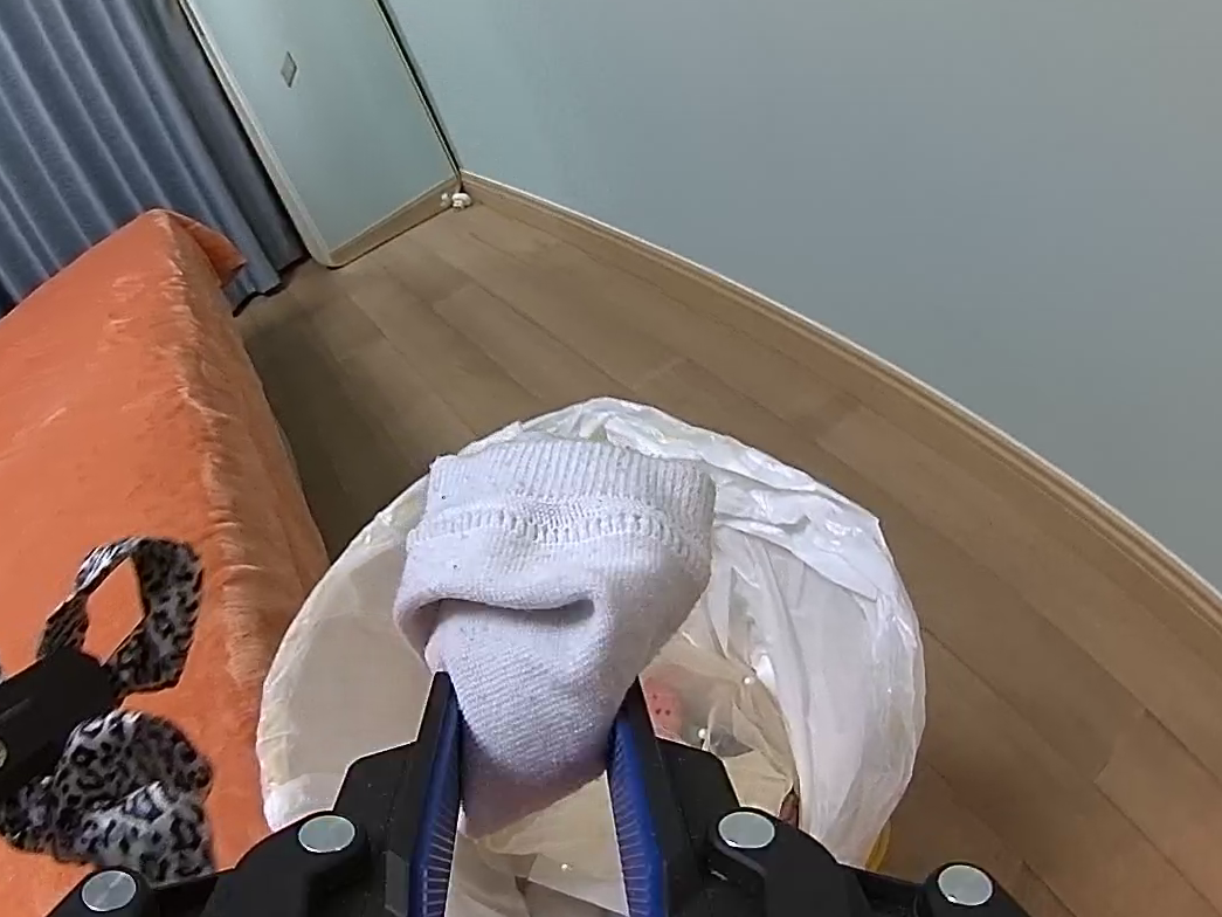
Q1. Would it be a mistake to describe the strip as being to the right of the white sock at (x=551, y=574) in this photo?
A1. yes

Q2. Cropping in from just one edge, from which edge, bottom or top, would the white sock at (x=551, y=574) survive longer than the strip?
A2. bottom

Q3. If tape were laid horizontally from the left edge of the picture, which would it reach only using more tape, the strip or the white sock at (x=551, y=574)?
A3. the white sock

